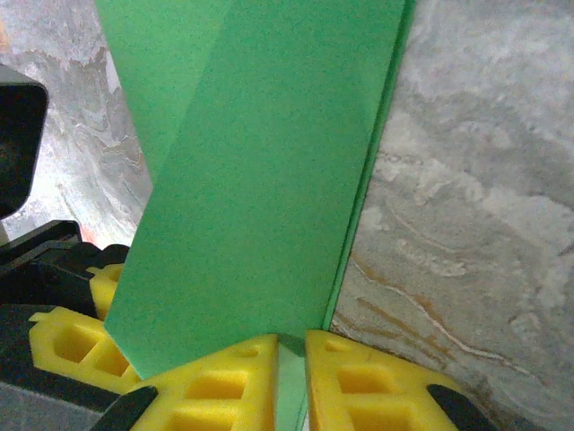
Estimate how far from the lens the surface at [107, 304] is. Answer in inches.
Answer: Around 4.5 in.
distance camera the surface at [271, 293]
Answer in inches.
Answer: Around 3.7 in.
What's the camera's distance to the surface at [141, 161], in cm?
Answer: Around 15.7 cm.
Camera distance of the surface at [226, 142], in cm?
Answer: Around 8.7 cm.
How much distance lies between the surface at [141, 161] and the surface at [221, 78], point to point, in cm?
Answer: Around 8.9 cm.
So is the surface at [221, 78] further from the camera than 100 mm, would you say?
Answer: No.
